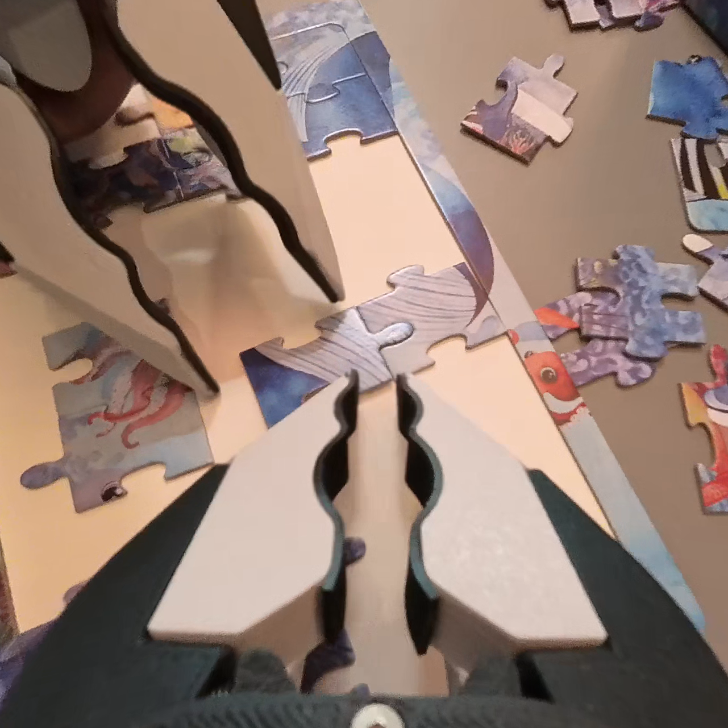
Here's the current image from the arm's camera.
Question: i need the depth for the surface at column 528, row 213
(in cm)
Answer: 19.7

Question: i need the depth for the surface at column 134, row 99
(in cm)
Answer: 22.1

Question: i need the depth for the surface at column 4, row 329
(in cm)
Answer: 17.9

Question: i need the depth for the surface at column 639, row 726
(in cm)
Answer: 4.8

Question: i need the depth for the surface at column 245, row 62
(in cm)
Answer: 13.7

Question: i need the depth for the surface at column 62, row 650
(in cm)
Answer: 5.9

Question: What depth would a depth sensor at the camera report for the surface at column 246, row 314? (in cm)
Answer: 18.0

